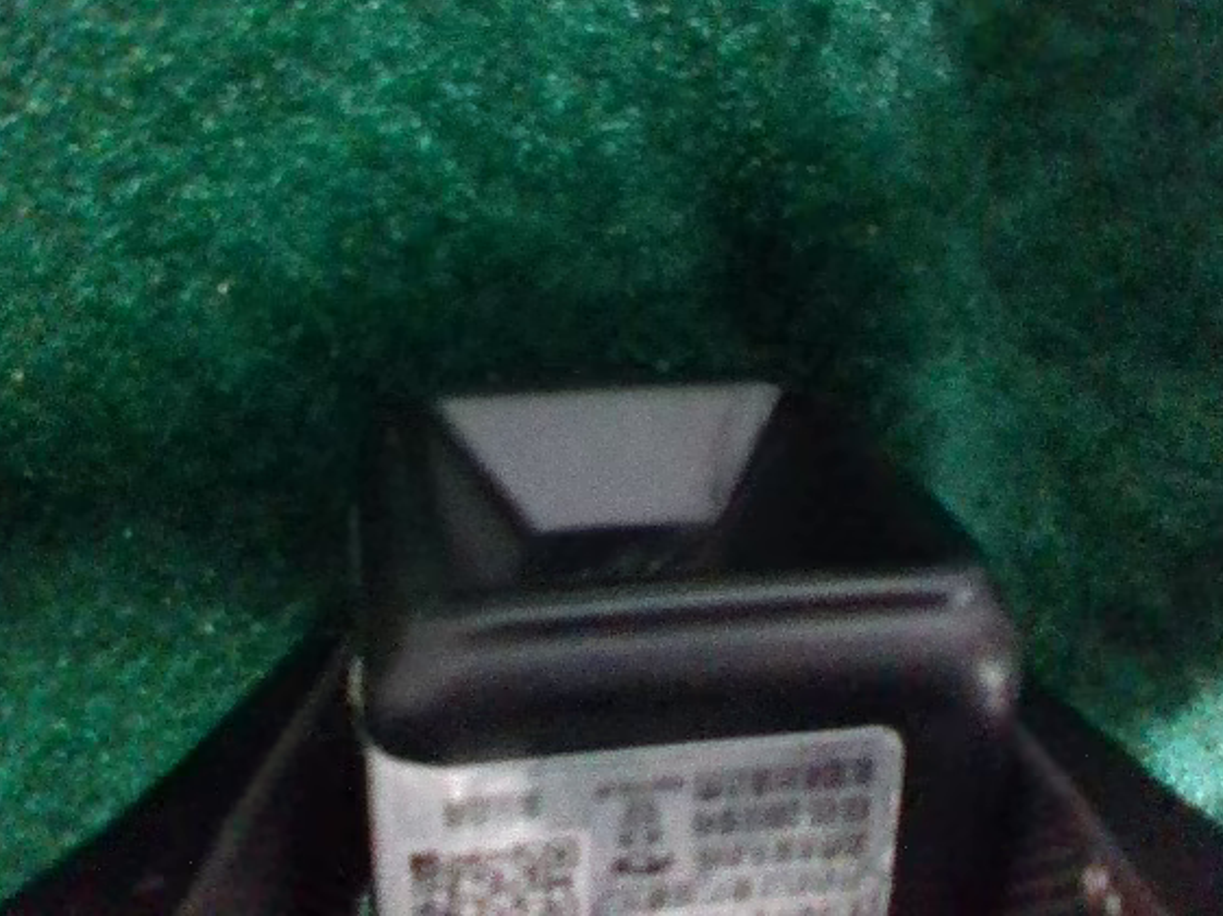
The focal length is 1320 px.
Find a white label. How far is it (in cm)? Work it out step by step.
Pixel: (637, 829)
Endpoints: (371, 821), (899, 821)
Size in pixels = 899 − 371 = 528 px
Actual size ≈ 3.3 cm
Depth = focal length × actual size ÷ size in pixels = 1320 × 3.3 ÷ 528 = 8.2 cm
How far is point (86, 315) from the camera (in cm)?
10.7
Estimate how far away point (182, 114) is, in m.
0.10
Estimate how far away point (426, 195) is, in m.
0.11
